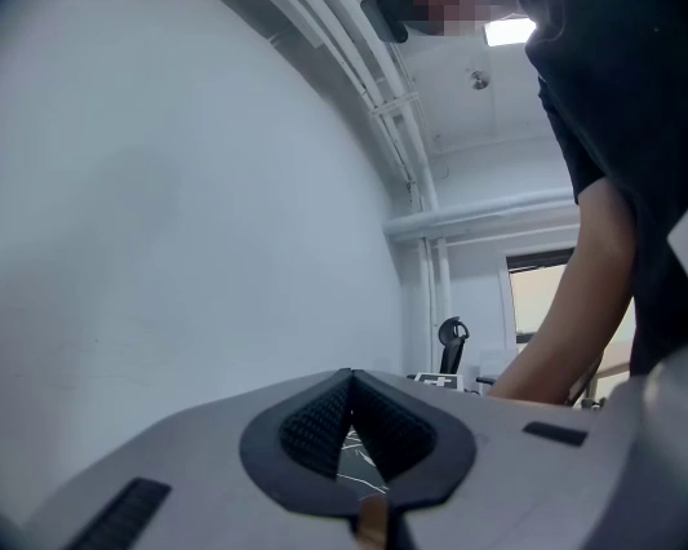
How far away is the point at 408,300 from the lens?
2098mm

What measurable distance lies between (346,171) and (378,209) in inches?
24.02

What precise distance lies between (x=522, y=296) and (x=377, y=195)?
1967 millimetres

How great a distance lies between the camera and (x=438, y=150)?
2.066 m

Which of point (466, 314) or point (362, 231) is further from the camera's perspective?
point (466, 314)

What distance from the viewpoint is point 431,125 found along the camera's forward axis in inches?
75.52

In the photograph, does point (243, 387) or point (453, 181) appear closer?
point (243, 387)

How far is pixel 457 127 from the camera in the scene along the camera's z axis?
6.066 ft

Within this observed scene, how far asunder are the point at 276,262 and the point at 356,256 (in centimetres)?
71.3

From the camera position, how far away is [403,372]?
1.942 metres

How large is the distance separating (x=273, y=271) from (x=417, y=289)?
172.6cm

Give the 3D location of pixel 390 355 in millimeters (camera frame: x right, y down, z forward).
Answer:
(432, 759, 1719)

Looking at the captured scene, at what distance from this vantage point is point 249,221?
68.4cm

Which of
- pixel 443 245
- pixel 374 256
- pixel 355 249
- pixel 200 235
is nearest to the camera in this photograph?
pixel 200 235

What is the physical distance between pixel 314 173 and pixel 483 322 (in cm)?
199.8

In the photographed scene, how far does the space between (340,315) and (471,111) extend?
2.652m

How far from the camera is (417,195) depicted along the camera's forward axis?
204.5 centimetres

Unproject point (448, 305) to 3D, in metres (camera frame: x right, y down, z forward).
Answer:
(1.010, 0.295, 1.732)

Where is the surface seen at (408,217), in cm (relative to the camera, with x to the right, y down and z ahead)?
(63.1, -56.7, 181.4)

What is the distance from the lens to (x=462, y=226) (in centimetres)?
167.0

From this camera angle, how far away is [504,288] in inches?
64.87

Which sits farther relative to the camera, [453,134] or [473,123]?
[453,134]

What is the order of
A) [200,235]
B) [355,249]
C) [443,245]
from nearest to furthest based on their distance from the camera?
[200,235] < [355,249] < [443,245]
